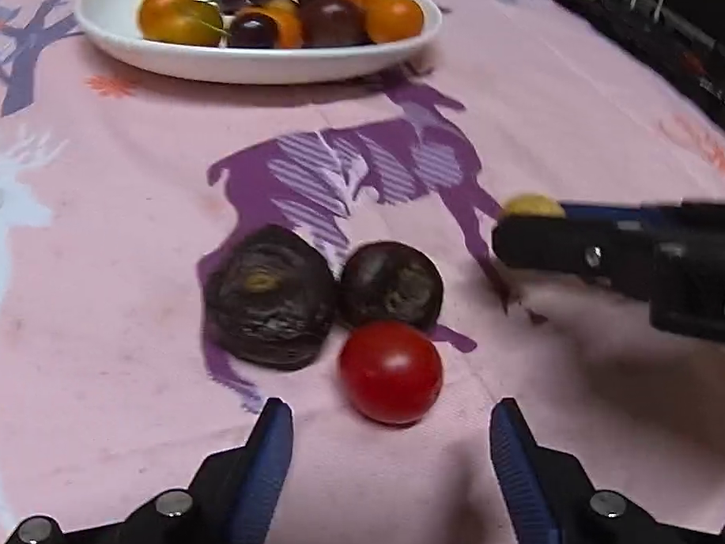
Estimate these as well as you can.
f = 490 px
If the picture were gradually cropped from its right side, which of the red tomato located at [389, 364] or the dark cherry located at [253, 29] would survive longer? The dark cherry.
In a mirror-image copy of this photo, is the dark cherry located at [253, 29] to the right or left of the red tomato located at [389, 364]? Right.
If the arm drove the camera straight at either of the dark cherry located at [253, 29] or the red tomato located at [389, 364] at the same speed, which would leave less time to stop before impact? The red tomato.
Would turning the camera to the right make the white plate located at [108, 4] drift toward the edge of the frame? Yes.
